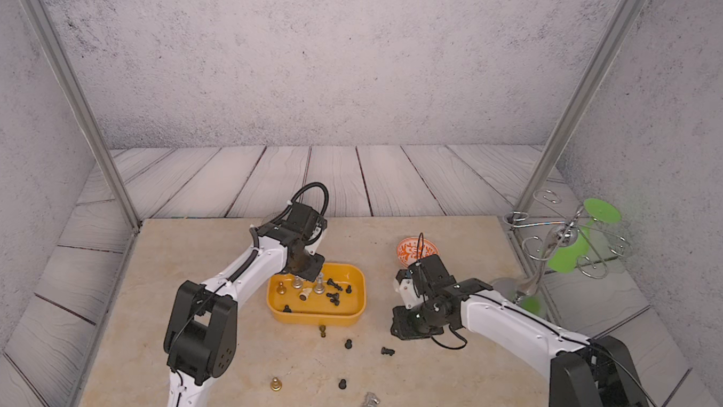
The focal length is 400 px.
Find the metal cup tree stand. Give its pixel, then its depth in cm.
(574, 241), 82.1 cm
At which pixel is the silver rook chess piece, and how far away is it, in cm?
(371, 401), 86.9 cm
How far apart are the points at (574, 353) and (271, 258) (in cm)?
44.8
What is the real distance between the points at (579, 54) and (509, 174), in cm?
33.9
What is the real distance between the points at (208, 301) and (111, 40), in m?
0.671
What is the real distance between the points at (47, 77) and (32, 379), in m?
0.641
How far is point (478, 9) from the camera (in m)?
0.835
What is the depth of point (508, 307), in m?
0.595
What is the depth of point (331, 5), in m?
0.827
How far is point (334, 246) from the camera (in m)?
1.182
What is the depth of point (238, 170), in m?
1.131
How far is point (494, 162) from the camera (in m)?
1.125
